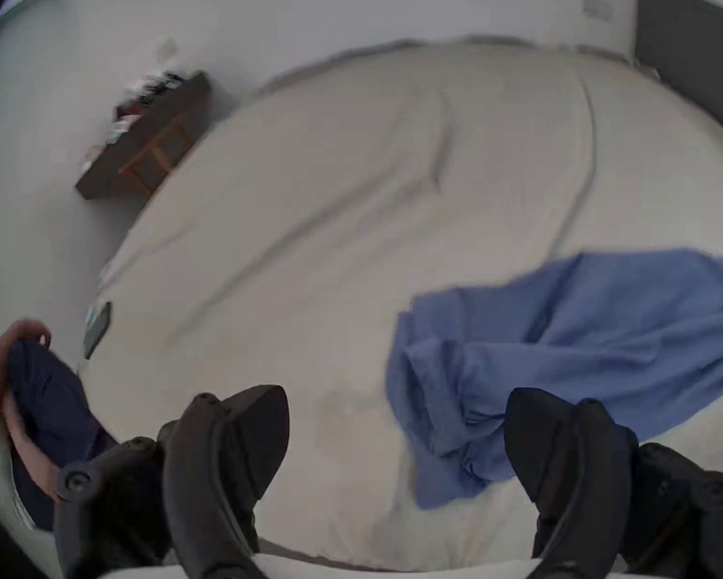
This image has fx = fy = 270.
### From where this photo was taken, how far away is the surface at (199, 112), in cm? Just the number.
108.6

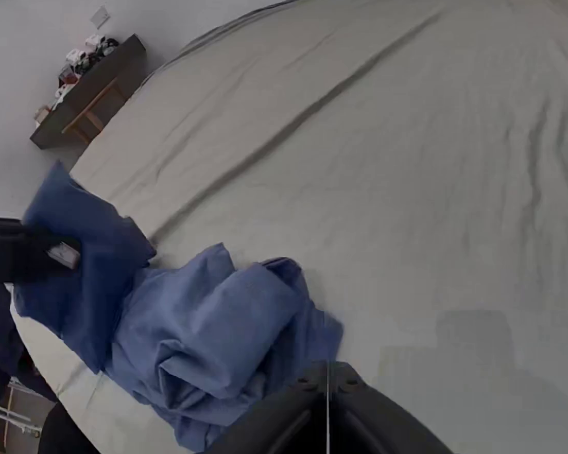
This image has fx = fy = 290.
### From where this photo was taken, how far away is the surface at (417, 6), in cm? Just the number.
51.7

